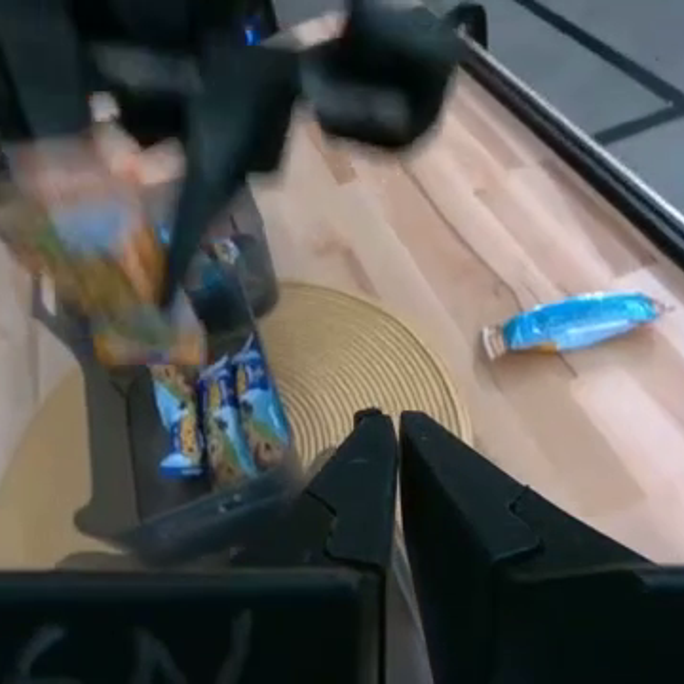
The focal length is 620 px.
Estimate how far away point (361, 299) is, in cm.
54.1
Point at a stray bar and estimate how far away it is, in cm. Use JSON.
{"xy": [576, 325], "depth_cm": 45.6}
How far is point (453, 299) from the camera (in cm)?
52.4
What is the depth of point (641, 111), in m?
2.014
